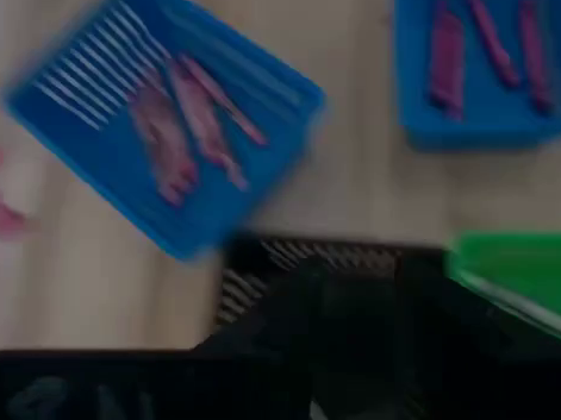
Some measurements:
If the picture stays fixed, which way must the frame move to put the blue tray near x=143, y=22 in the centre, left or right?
Left.
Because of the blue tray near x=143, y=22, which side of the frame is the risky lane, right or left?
Left.
